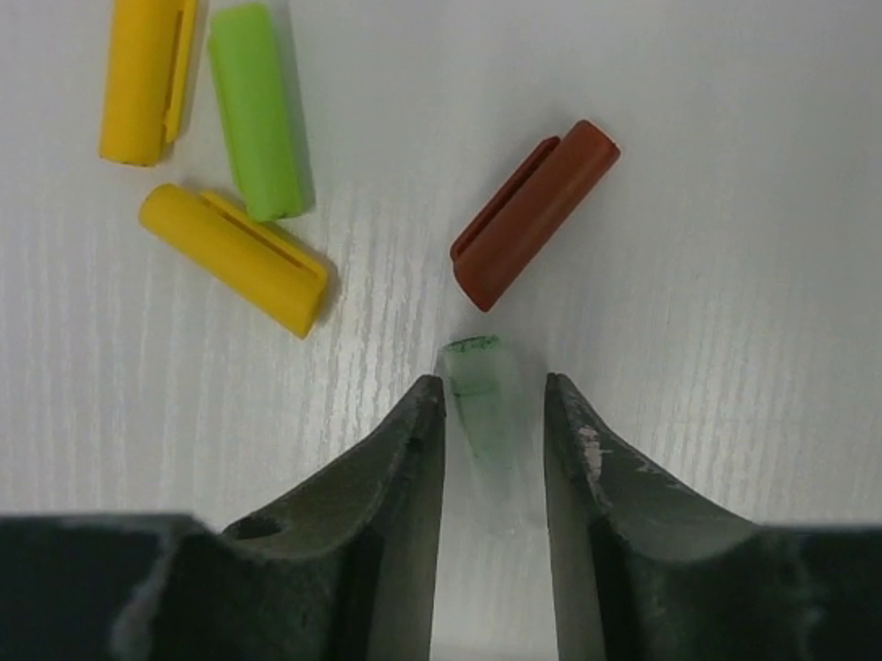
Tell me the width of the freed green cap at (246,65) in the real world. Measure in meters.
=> 0.013 meters.
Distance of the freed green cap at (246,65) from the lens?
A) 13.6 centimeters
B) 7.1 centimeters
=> A
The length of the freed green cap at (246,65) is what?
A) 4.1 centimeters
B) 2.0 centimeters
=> A
